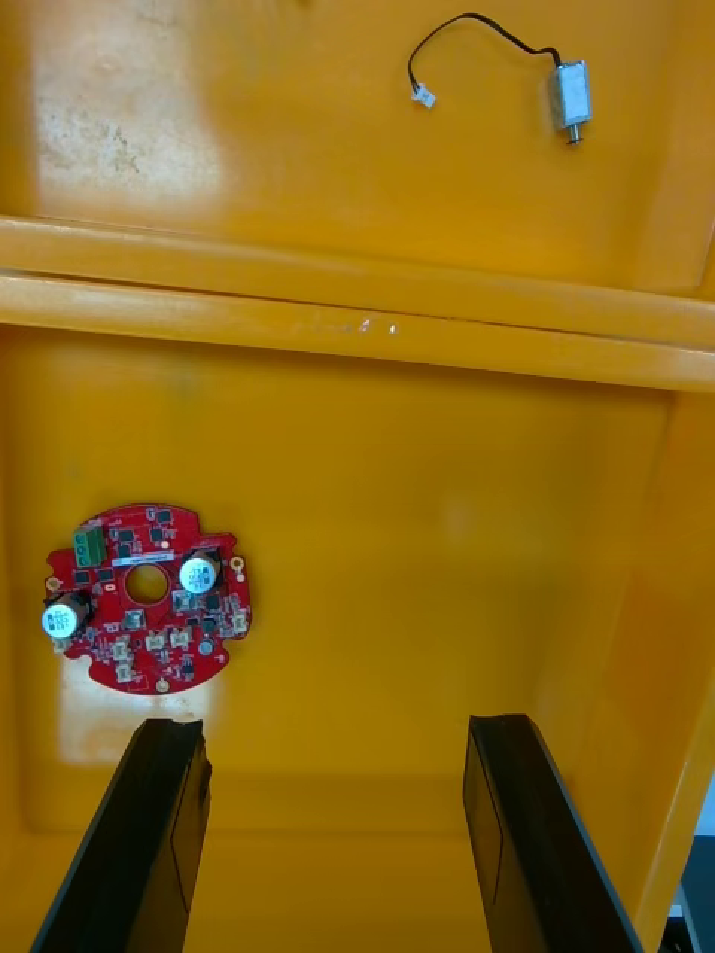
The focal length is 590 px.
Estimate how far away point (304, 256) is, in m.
0.183
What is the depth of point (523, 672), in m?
0.306
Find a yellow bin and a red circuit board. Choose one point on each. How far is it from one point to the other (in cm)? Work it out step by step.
Yellow bin: at (462, 405), depth ~ 26.4 cm
Red circuit board: at (179, 641), depth ~ 27.0 cm
Gap across the image ~ 16.8 cm
Depth gap = 27.0 - 26.4 = 0.6 cm
Total distance = sqrt(gap across the image**2 + depth gap**2) = sqrt(16.8**2 + 0.6**2) = 16.8 cm
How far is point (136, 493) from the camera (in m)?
0.263
